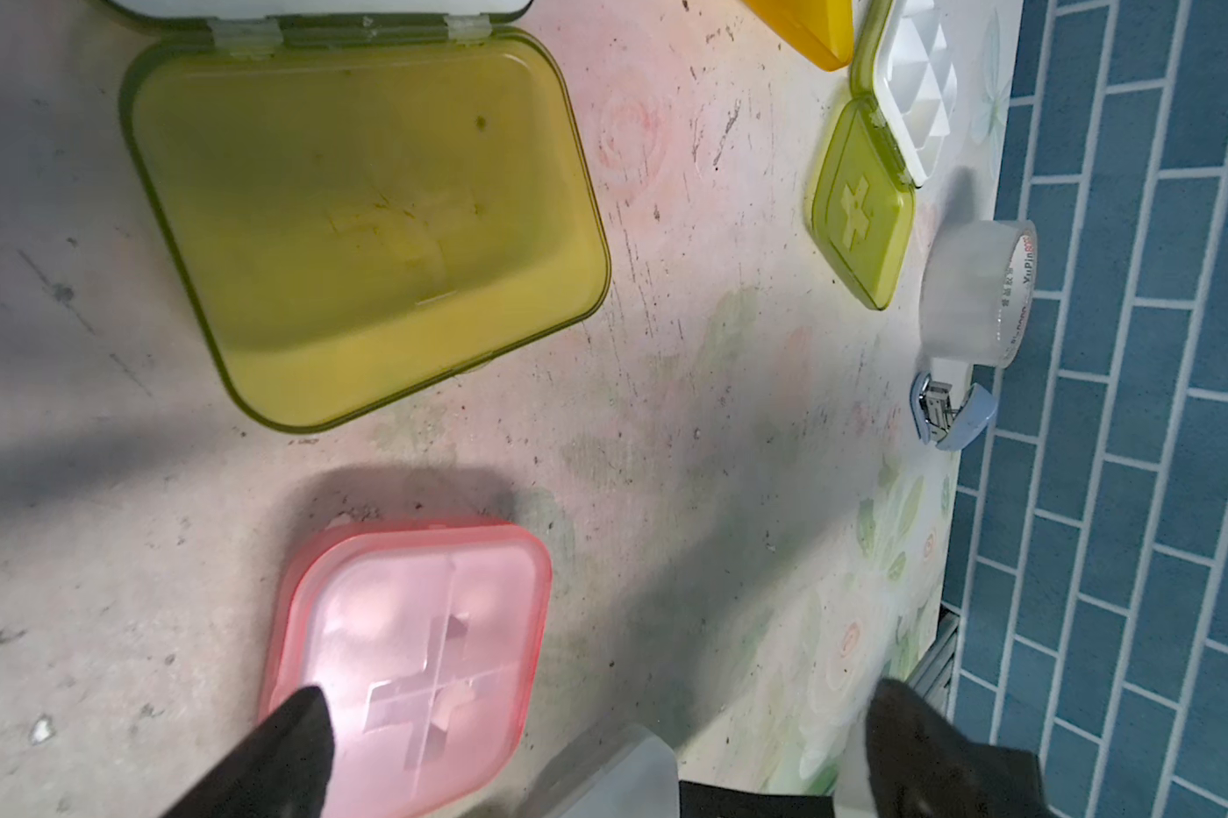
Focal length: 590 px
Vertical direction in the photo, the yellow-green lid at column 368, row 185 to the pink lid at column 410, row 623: down.
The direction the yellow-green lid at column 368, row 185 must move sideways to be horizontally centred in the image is right.
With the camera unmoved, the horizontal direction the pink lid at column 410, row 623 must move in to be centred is right.
